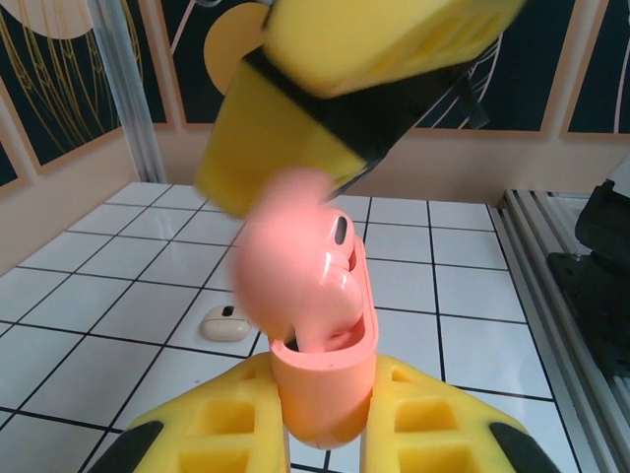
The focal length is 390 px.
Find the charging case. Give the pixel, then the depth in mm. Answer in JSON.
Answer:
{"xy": [325, 395], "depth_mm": 70}

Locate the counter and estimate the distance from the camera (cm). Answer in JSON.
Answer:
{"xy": [90, 378], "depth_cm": 39.9}

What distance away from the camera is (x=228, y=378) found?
3.00 inches

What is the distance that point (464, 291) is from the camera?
0.491m

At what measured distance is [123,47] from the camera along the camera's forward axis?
715mm

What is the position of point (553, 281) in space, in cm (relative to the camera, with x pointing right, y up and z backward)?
(31.1, -5.5, -50.0)

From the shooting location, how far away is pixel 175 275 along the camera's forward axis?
53.9 centimetres

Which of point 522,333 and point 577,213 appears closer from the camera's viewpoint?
point 522,333

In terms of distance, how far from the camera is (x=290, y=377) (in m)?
0.070

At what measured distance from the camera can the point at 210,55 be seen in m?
0.708

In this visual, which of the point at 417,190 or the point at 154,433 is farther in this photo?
the point at 417,190

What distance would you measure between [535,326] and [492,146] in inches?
14.66

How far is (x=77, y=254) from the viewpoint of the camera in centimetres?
59.0

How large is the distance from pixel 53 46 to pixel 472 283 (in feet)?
2.366

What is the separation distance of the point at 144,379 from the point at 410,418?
0.392 meters

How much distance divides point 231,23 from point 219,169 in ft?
2.234

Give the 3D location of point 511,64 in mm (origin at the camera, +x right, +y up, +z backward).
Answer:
(318, 279, -619)

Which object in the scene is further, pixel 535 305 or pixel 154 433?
pixel 535 305

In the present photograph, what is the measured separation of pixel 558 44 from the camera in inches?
23.32
